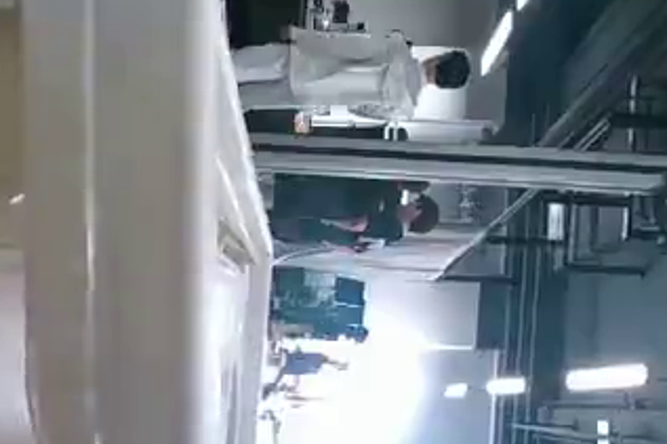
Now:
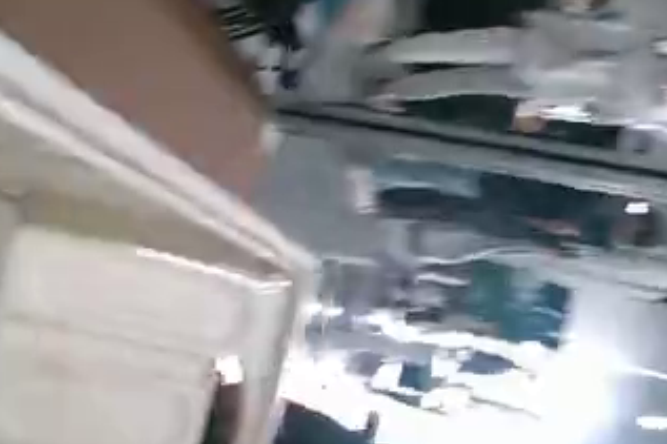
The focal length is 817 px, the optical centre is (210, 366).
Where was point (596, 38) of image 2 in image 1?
[348, 48]
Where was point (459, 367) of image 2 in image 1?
[281, 370]
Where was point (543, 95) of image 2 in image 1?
[314, 105]
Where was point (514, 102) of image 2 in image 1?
[288, 114]
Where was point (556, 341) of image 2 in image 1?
[360, 331]
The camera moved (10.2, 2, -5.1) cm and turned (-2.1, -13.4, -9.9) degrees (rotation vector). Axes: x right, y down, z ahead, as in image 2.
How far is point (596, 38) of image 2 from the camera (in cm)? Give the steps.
In image 1: (348, 48)
Lens distortion: small
Corrected for the turn = (348, 48) rotated by (2.1, 13.4, 9.9) degrees = (622, 35)
Parallax in x = 622 - 596 = 26 px
Pixels from centre = 622 - 210 = 412 px
Depth = (focal length · move right - pixels from centre · move ahead) / parallax = (817 · 10.2 - 412 · (-5.1)) / 26 = (8333.4 - (-2101.2)) / 26 = 10434.6 / 26 = 401.3 cm
